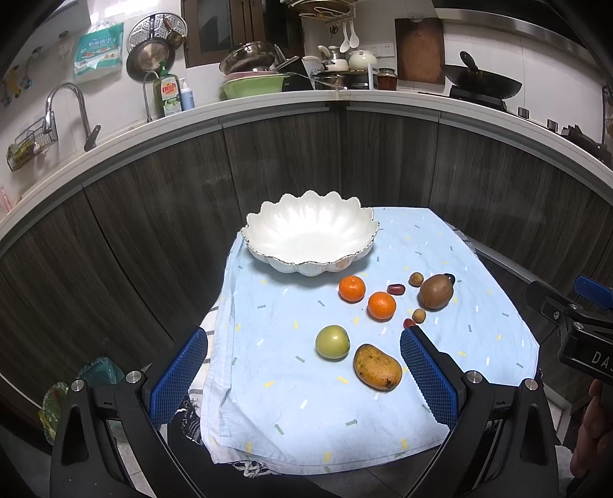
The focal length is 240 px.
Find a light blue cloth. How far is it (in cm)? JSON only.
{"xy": [288, 408], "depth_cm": 25.9}
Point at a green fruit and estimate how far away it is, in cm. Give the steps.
Pixel: (333, 344)
Opposite edges: (315, 342), (349, 342)
Span in the image = 349 - 315 = 34 px
Physical span ≈ 4.6 cm
Depth = focal length × physical span / span in the image = 240 × 4.6 / 34 = 32.5 cm
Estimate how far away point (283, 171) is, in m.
0.721
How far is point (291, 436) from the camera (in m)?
0.228
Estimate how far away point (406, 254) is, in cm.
47.8
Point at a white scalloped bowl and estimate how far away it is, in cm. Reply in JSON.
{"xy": [311, 234], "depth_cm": 56.1}
